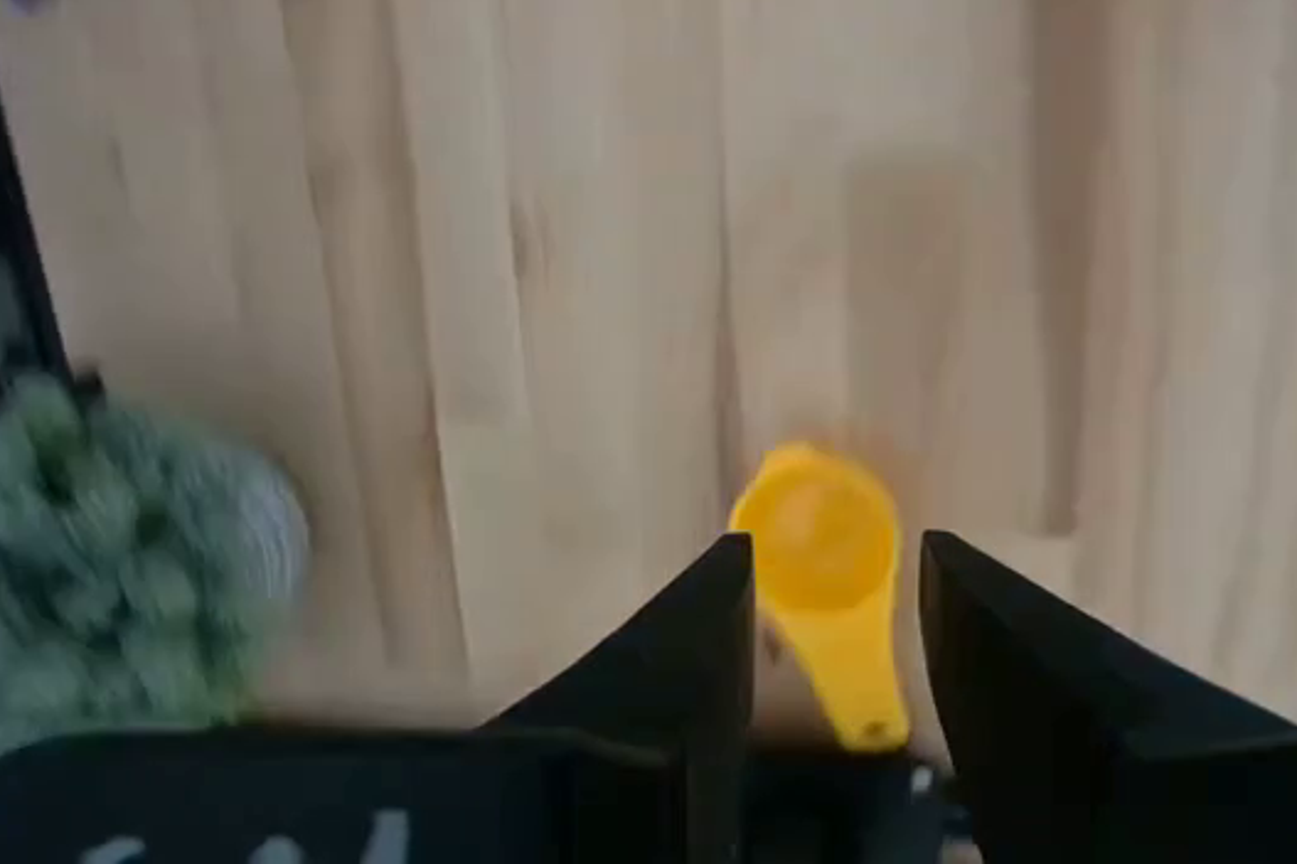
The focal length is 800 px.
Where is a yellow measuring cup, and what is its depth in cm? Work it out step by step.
Position in the image: (815, 508)
Opposite edges: (809, 445), (825, 713)
Size in pixels = sqrt((825 - 809)^2 + (713 - 445)^2) = 268 px
Actual size: about 11.3 cm
Distance = focal length * actual size / size in pixels = 800 * 11.3 / 268 = 33.7 cm
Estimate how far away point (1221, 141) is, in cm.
28.0
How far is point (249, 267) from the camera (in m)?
0.358
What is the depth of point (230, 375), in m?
0.373
